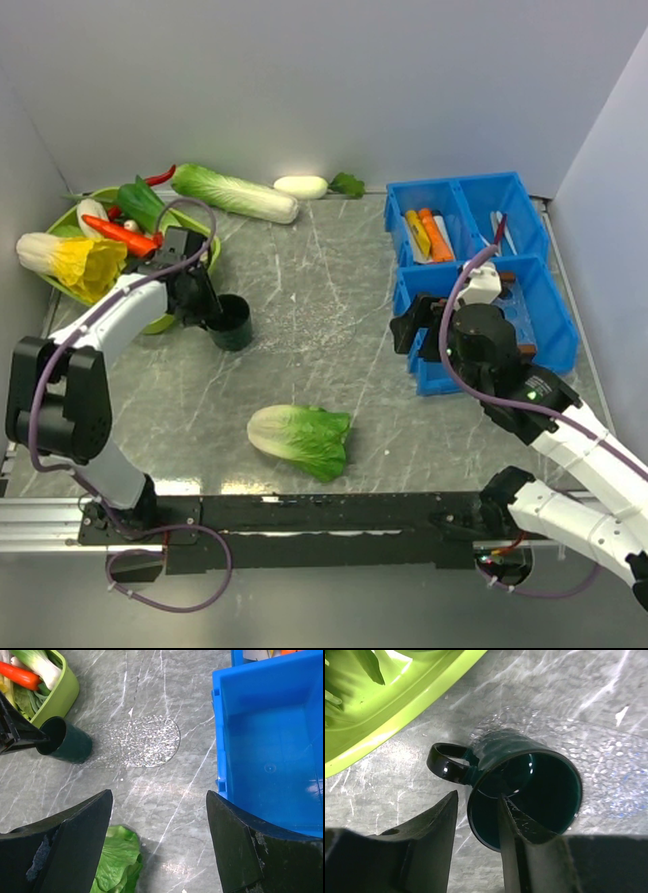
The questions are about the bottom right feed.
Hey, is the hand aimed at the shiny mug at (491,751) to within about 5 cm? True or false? True
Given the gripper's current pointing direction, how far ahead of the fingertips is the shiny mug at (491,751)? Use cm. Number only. 2.3
